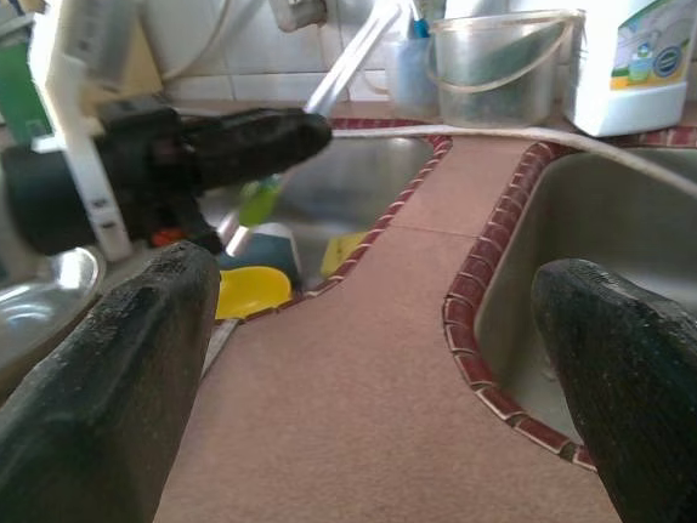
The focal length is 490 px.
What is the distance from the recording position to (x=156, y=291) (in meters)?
0.074

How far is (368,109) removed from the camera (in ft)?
1.830

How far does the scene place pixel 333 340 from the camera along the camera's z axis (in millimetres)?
246

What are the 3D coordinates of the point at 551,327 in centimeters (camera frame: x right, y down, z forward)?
(3.8, 1.2, 9.2)

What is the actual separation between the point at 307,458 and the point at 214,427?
4.6 centimetres

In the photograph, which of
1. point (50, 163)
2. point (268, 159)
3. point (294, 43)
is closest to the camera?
point (50, 163)

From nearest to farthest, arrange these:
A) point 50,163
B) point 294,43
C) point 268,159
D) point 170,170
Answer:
point 50,163, point 170,170, point 268,159, point 294,43

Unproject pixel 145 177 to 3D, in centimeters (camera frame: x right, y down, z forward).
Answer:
(-8.4, -3.4, 19.7)

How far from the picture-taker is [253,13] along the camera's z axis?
0.598 metres

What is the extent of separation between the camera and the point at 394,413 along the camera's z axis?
0.204 m

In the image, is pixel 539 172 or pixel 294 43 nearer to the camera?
pixel 539 172

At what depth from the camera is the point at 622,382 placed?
0.072m

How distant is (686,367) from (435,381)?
158mm

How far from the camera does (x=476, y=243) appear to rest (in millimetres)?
302

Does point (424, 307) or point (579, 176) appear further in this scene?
point (579, 176)

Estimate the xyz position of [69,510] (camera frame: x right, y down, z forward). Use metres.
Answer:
(-0.030, 0.027, 0.052)

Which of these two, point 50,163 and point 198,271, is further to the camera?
point 50,163

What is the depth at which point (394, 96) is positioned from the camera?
50.6 cm

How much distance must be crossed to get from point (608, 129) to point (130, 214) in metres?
0.368

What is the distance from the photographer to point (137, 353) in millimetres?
63

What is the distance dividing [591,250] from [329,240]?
0.275 m

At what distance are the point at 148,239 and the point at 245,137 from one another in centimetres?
6.3
